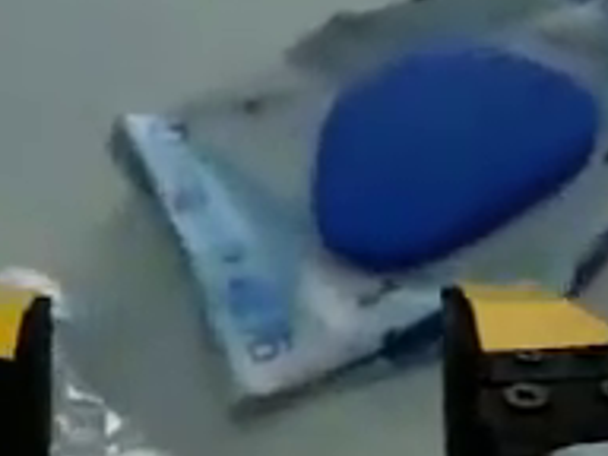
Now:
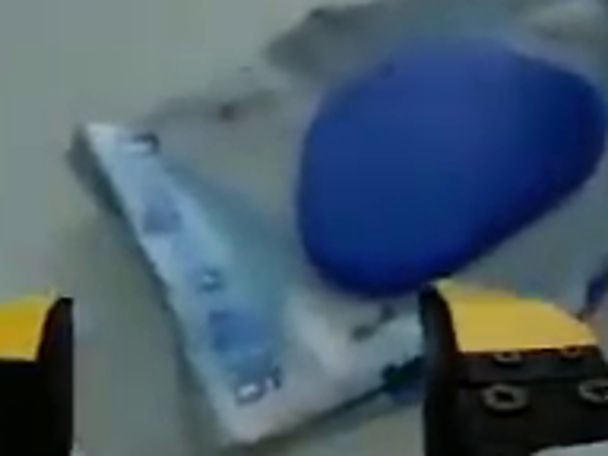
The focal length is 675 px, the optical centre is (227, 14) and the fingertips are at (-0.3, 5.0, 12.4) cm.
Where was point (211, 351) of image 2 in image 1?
[230, 315]
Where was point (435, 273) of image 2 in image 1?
[436, 254]
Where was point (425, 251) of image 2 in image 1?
[427, 232]
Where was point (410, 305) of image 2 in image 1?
[416, 285]
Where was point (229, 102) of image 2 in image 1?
[253, 98]
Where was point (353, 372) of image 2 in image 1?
[357, 336]
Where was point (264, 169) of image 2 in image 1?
[284, 158]
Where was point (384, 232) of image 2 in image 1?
[391, 214]
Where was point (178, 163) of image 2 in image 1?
[206, 150]
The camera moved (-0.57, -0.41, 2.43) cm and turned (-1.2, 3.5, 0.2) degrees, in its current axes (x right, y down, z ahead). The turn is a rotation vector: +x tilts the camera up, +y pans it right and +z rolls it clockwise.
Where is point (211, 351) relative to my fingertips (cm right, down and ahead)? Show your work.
In image 1: (230, 315)
Lens distortion: too large to triangulate
Depth by eye: about 16.0 cm
Right of the camera: about -0.4 cm
Down from the camera: about 8.8 cm
From the fingertips = (right, down, depth) - fingertips = (-0.4, 8.8, 16.0) - (-0.3, 5.0, 12.4) = (-0.1, 3.8, 3.6) cm
Would the fingertips close on that exact spot? no
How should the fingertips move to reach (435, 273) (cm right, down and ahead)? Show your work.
In image 1: (436, 254)
Lens distortion: large, but it mostly cancels out here
Without the rotation = (436, 254) rotated by (1.2, -3.5, -0.2) degrees = (391, 234)
Parallax in x = 391 - 435 = -44 px
Pixels from centre = 391 - 227 = 164 px
Depth = (focal length * move right - pixels from centre * move ahead) / parallax = (675 * (-0.57) - 164 * 2.43) / (-44) = (-384.75 - 398.52) / (-44) = -783.27 / (-44) = 17.8 cm
Right of the camera: about 6.0 cm
Down from the camera: about 7.5 cm
From the fingertips = (right, down, depth) - fingertips = (6.0, 7.5, 17.8) - (-0.3, 5.0, 12.4) = (6.3, 2.5, 5.4) cm
Would the fingertips close on that exact spot? no
